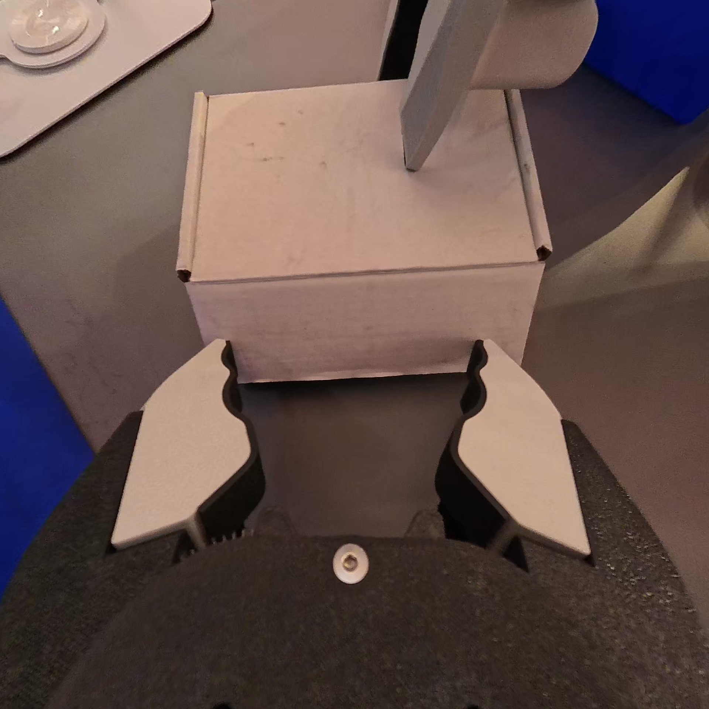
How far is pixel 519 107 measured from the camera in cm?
13.5

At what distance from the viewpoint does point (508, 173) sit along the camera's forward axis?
0.128 meters

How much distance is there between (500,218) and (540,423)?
0.087m

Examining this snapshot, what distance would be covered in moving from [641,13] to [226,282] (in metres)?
0.282

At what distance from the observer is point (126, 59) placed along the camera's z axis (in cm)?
23.4

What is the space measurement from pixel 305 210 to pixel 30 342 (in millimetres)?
192

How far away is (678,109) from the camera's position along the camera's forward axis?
0.621 feet

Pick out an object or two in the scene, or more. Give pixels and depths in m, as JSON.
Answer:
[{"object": "closed white mailer box", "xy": [356, 215], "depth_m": 0.128}, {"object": "grey table", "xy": [96, 268], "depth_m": 0.192}]

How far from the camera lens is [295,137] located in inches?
5.48

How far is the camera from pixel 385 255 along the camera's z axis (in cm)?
12.2

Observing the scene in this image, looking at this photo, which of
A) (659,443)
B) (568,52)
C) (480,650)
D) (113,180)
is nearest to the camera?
(480,650)

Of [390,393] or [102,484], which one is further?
[390,393]

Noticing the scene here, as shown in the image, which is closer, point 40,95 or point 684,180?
point 684,180

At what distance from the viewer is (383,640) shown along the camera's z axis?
0.041m

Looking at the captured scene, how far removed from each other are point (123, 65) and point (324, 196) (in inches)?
9.84

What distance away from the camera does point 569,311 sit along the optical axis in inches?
6.61

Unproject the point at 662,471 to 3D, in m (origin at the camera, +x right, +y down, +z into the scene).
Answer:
(0.150, 0.057, 0.145)

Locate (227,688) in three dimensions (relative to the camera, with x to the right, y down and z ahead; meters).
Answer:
(-0.016, 0.042, 0.038)
